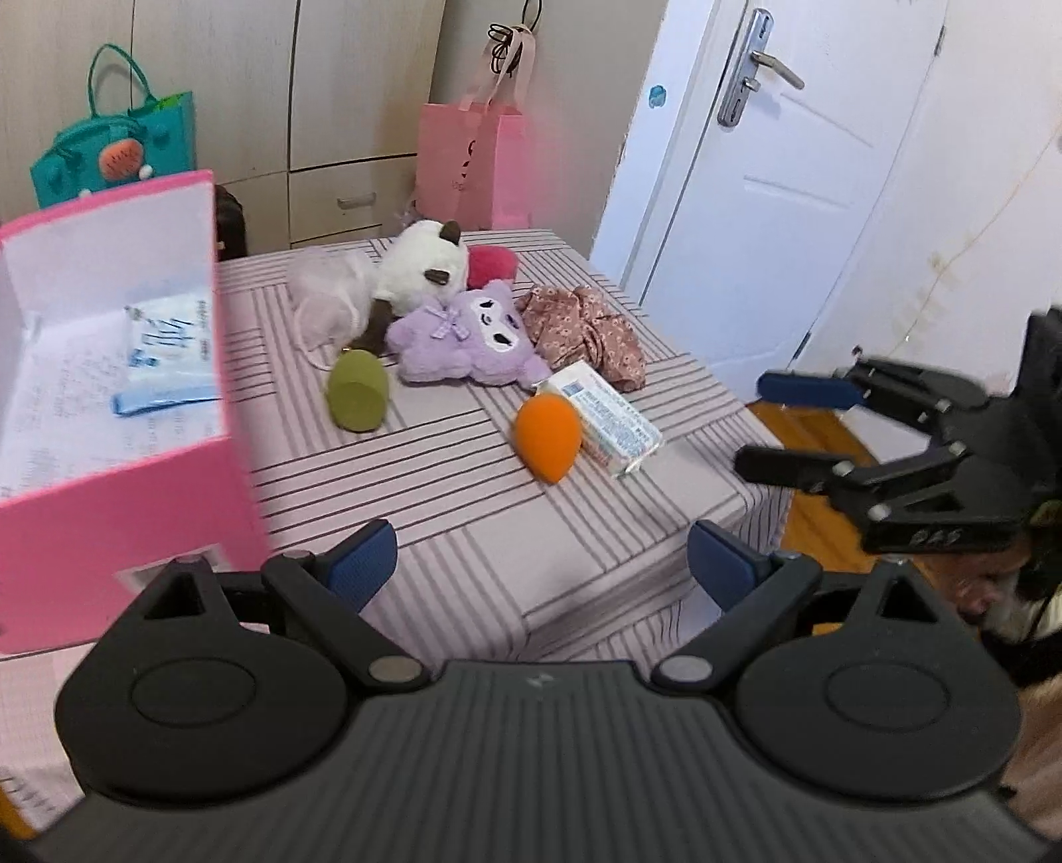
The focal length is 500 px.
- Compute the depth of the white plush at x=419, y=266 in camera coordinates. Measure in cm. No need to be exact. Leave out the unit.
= 34
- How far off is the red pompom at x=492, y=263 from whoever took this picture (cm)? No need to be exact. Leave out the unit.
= 41
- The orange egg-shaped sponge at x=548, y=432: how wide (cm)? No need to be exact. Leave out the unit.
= 4
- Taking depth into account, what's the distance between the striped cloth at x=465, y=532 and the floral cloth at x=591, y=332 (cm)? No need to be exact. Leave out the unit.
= 18
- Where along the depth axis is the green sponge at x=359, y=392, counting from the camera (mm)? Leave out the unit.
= 275
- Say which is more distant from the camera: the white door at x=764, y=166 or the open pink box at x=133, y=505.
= white door
